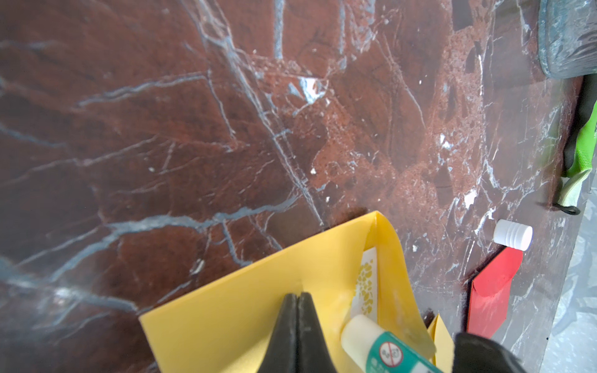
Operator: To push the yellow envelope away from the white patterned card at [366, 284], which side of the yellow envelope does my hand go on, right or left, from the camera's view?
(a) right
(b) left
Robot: a
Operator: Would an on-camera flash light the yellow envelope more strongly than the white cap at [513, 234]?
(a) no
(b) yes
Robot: b
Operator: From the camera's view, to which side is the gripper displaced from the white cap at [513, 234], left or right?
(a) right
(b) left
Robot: b
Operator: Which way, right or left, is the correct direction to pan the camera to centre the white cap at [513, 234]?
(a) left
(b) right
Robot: b
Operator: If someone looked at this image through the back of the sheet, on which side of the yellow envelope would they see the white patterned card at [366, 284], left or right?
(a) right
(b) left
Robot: b
